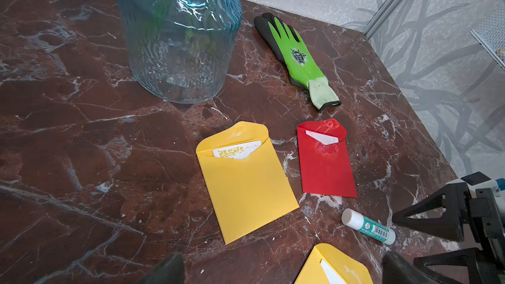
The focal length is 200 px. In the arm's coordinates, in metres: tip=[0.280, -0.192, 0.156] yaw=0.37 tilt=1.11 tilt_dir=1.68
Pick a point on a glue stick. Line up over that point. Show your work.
Glue stick: pixel (368, 226)
Going straight down, the gripper lands at: (219, 276)
Error right in the picture ≈ 0.206 m
Error up in the picture ≈ 0.062 m
Picture right, in the arm's axes = (cos(yaw), sin(yaw)) = (cos(0.37), sin(0.37)) = (0.932, 0.362)
Picture up, in the arm's axes = (-sin(yaw), cos(yaw)) = (-0.362, 0.932)
Move = error right × picture right + error up × picture up = 0.206 × (0.932, 0.362) + 0.062 × (-0.362, 0.932) = (0.170, 0.132) m
Target = tip + move = (0.280, -0.192) + (0.170, 0.132) = (0.450, -0.060) m
Distance to move = √(0.170² + 0.132²) = 0.215 m
Already lined up (within 0.02 m)? 0.215 ≥ 0.02, so no
